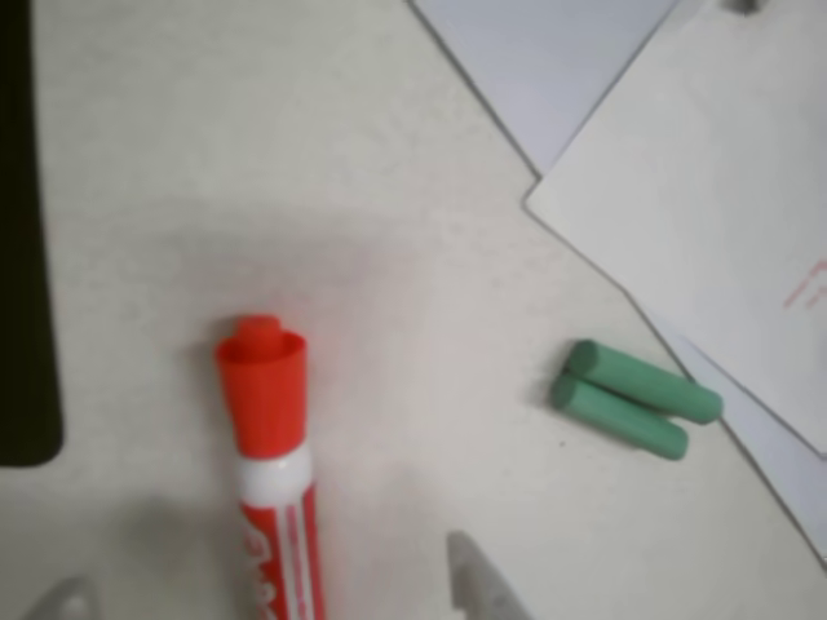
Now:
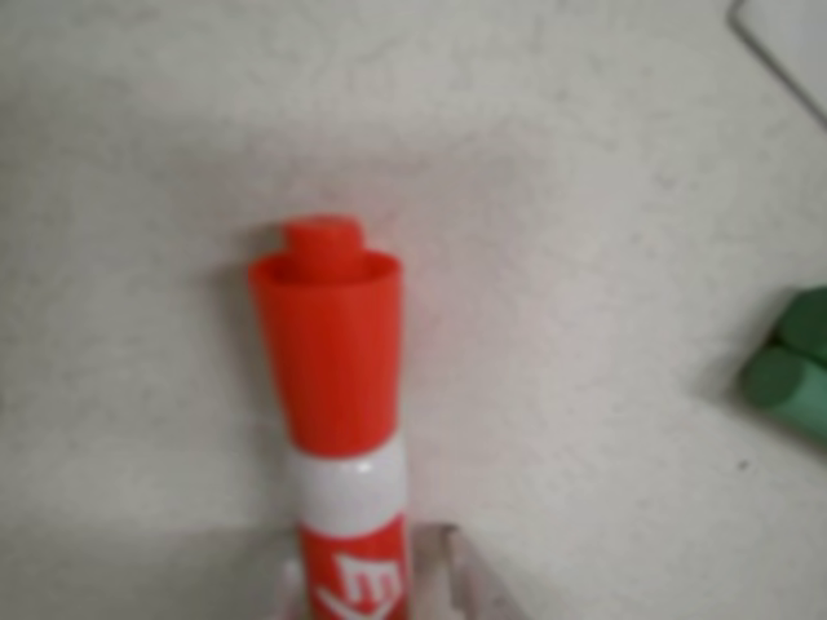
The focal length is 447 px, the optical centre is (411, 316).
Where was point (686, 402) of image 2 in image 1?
[521, 406]
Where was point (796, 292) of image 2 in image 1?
[575, 342]
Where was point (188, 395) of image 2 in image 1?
[202, 421]
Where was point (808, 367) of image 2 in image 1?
[578, 384]
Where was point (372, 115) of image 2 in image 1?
[327, 252]
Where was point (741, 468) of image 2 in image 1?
[561, 445]
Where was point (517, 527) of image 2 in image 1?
[424, 495]
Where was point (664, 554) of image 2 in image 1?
[520, 506]
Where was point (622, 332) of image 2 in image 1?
[478, 367]
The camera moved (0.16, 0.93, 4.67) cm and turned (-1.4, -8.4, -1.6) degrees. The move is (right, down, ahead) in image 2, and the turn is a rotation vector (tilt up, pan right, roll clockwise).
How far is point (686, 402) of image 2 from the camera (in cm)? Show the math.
Same point in image 1: (521, 406)
Lens distortion: small
With the camera's turn undone = (521, 406) rotated by (1.4, 8.4, 1.6) degrees = (590, 403)
Disparity in x = 590 - 686 = -96 px
Pixels from centre = 590 - 411 = 179 px
Depth = (focal length * move right - pixels from centre * move ahead) / disparity = (447 * 0.16 - 179 * 4.67) / (-96) = (71.52 - 835.93) / (-96) = -764.41 / (-96) = 8.0 cm
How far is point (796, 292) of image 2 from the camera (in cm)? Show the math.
Same point in image 1: (575, 342)
Lens distortion: small
With the camera's turn undone = (575, 342) rotated by (1.4, 8.4, 1.6) degrees = (653, 338)
Disparity in x = 653 - 796 = -143 px
Pixels from centre = 653 - 411 = 242 px
Depth = (focal length * move right - pixels from centre * move ahead) / disparity = (447 * 0.16 - 242 * 4.67) / (-143) = (71.52 - 1130.14) / (-143) = -1058.62 / (-143) = 7.4 cm
